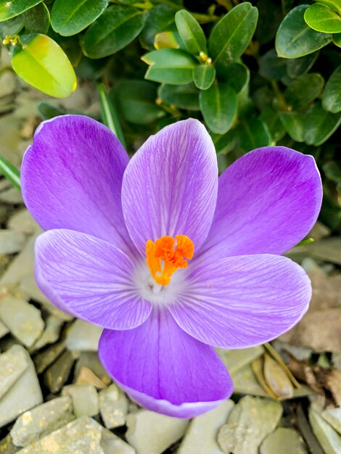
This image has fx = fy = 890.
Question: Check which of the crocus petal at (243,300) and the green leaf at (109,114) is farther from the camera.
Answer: the green leaf

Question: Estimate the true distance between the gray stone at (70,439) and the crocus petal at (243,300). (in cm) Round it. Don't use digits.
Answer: five centimetres

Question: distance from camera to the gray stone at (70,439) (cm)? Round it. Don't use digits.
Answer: twenty-two centimetres

